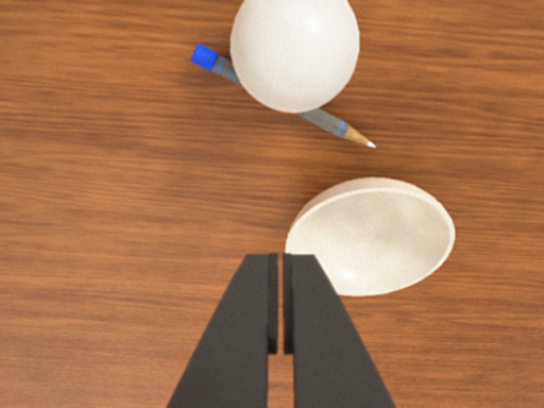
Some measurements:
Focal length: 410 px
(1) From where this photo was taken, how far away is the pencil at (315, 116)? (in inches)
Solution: 9.9in.
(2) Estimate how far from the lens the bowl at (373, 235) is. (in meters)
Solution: 0.335m.
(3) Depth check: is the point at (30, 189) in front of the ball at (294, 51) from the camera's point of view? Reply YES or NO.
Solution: NO.
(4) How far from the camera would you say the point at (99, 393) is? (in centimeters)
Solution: 58.6cm.
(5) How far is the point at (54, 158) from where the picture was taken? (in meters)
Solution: 0.291m.
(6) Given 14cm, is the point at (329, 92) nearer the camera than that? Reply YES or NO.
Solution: NO.
